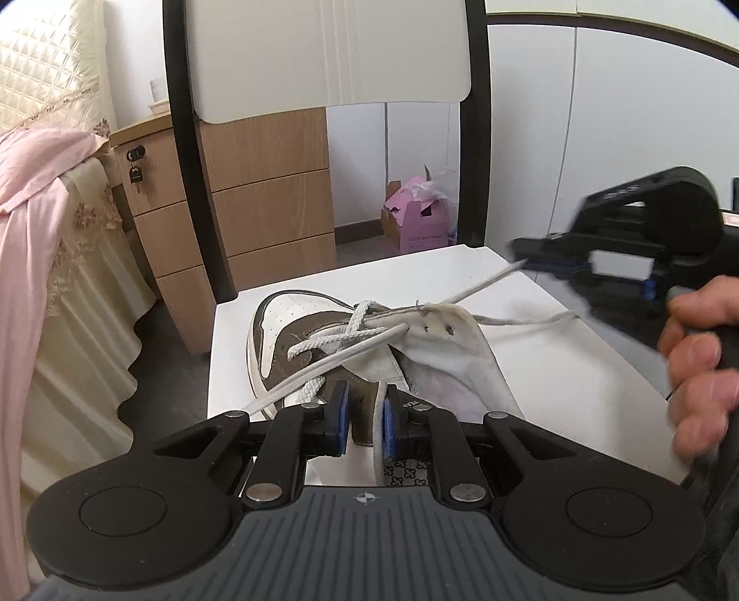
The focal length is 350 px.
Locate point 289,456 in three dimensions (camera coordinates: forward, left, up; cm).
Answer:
(7.3, 1.7, -3.3)

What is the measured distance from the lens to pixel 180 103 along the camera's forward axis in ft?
0.805

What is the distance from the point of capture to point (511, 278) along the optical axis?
0.371 meters

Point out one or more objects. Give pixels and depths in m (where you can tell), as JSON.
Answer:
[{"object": "lace", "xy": [380, 430]}, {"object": "white chair", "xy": [531, 370], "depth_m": 0.266}]

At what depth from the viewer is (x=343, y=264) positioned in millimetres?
1170

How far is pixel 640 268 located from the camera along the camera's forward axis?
1.303 ft

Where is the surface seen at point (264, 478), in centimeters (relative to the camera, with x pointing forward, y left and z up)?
(6.4, 2.1, -3.5)

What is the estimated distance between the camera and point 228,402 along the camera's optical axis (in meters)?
0.252

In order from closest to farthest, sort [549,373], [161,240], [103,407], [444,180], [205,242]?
[549,373] < [205,242] < [103,407] < [161,240] < [444,180]

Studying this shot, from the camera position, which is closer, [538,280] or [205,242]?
[205,242]

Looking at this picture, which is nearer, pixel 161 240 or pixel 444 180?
pixel 161 240

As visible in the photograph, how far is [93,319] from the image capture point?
1.629 feet

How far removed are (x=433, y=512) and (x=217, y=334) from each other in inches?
12.10

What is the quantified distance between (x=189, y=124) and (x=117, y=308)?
515 mm

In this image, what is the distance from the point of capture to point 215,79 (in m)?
0.251

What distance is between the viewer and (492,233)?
2.413 ft

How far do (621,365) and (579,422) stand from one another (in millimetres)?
89

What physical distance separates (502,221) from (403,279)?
17.21 inches
